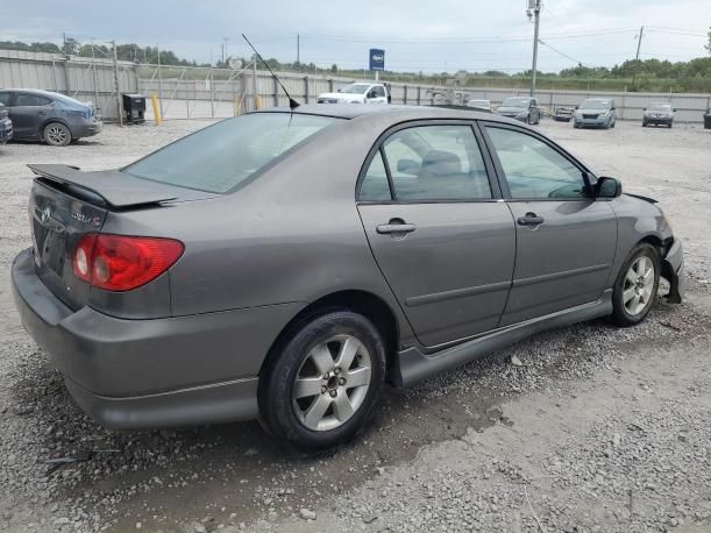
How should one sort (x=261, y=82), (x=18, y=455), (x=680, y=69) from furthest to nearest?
(x=680, y=69) → (x=261, y=82) → (x=18, y=455)

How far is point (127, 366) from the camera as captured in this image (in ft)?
7.61

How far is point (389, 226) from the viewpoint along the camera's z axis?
295 centimetres

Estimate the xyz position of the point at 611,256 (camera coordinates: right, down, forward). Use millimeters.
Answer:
(1753, -68, 4231)

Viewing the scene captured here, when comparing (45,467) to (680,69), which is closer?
(45,467)

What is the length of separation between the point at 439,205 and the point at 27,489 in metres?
2.30

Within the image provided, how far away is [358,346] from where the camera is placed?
9.61 feet

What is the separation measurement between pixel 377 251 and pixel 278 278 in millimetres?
536

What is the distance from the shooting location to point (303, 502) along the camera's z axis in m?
2.63

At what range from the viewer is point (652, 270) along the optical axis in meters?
4.73

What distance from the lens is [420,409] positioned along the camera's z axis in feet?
11.2

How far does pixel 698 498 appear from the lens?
2.73m

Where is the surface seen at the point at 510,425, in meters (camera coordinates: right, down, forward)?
(0.83, 0.85, 3.30)

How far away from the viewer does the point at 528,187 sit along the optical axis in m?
3.74

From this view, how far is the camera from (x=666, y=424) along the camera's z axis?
132 inches

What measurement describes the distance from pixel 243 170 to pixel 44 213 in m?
0.94

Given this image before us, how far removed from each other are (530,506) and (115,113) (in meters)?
25.0

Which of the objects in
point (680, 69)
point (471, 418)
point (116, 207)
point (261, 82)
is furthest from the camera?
point (680, 69)

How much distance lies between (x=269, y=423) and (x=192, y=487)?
0.42m

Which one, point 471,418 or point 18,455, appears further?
point 471,418

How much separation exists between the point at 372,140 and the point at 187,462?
5.82 ft

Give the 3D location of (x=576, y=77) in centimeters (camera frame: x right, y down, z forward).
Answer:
(2735, -2339, 7645)
